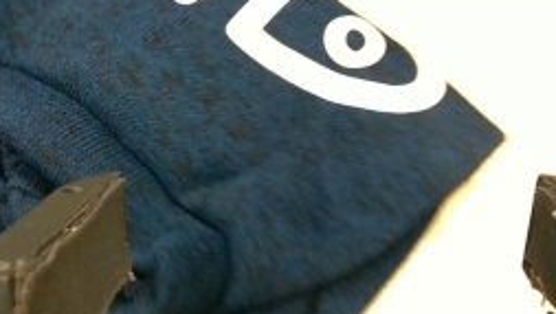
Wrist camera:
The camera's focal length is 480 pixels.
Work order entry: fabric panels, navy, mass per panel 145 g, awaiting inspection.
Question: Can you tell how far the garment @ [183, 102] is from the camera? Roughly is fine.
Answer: In camera coordinates, the garment @ [183, 102] has a depth of 172 mm.

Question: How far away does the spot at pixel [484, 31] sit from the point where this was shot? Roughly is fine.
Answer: In this image, the depth of the spot at pixel [484, 31] is roughly 231 mm.

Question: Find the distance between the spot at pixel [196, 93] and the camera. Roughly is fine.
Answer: The distance between the lens and the spot at pixel [196, 93] is 175 mm.

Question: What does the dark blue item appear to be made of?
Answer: Soft knitted fabric

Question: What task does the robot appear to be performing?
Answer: The robot appears to be preparing to grasp or fold a piece of cloth.

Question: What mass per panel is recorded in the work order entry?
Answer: The recorded mass per panel is 145 g.

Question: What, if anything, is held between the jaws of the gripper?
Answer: Nothing appears to be held between the gripper's jaws, which are open.

